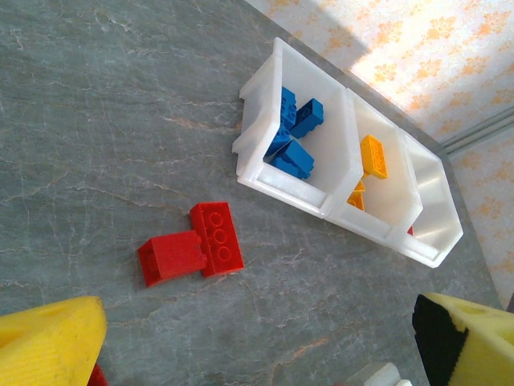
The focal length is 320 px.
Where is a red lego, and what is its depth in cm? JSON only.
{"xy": [211, 217], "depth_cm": 28.9}
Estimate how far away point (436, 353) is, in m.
0.080
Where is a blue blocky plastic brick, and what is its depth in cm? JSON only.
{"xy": [309, 116], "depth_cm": 40.7}
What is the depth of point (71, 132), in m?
0.260
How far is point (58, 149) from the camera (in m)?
0.248
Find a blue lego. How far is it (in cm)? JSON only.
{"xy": [291, 153], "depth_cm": 37.0}
